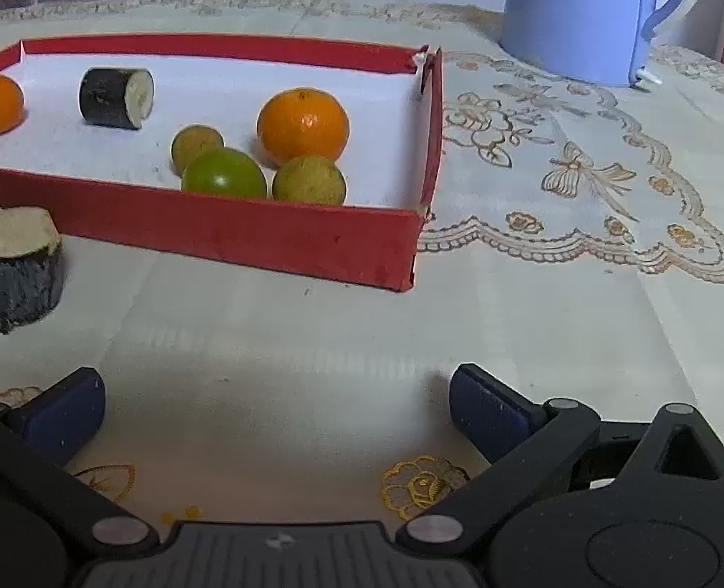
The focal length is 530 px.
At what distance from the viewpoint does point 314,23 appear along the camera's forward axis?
1.577 ft

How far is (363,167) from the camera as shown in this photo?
0.867 feet

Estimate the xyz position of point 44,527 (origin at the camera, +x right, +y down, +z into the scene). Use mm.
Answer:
(-36, 29, 51)

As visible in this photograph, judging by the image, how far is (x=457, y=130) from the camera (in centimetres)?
31.1

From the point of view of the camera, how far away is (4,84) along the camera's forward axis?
255 millimetres

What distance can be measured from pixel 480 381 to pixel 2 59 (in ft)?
1.30

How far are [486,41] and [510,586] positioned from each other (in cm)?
53.1

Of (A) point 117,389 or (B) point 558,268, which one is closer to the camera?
(A) point 117,389

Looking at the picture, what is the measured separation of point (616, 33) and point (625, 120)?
4.24 inches

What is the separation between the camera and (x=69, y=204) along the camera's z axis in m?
0.19

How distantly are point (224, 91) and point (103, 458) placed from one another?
261 mm

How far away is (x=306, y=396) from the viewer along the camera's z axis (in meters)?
0.16

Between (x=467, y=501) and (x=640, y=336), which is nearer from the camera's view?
(x=467, y=501)

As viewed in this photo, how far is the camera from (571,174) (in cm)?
28.3

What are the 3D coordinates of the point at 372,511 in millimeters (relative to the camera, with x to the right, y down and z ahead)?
(4, 56, 132)

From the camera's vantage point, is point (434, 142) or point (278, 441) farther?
point (434, 142)

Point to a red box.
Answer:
(212,227)

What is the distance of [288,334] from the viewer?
179 mm

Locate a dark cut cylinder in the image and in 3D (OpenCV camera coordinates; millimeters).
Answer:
(115, 96), at (-133, -108, 257)
